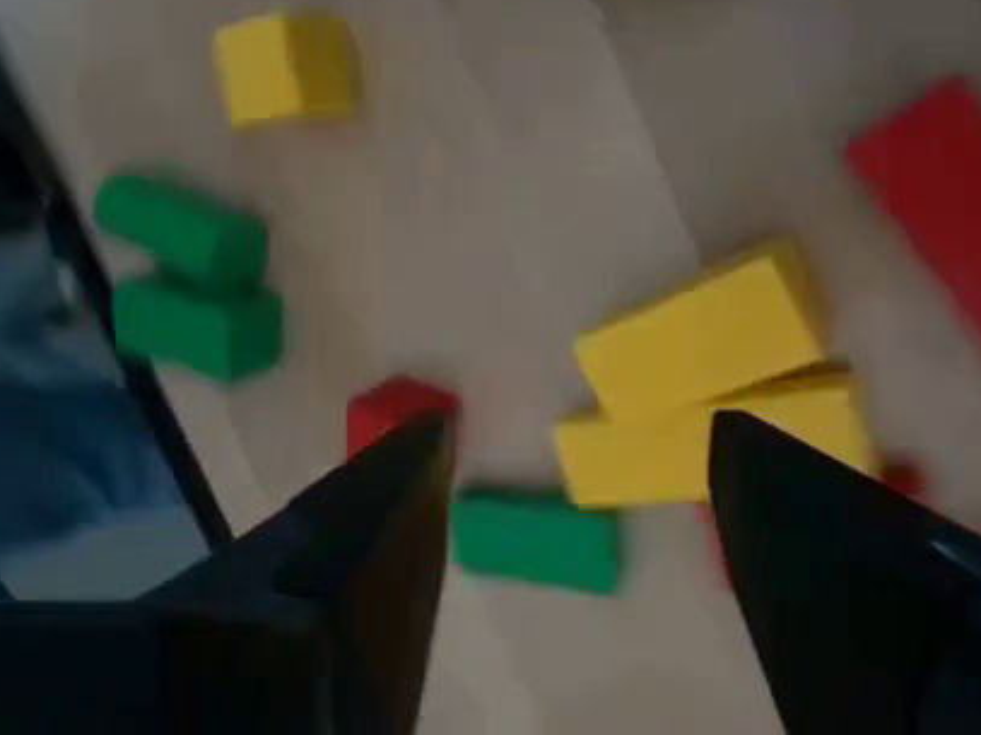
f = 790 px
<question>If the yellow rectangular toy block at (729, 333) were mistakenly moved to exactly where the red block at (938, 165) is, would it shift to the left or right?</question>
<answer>right</answer>
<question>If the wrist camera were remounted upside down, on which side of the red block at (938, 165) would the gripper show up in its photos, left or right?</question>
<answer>right</answer>
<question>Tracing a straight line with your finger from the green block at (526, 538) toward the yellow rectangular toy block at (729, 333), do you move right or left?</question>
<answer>right</answer>
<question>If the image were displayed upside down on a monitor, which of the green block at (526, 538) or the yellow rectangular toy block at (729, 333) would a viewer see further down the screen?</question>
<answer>the yellow rectangular toy block</answer>
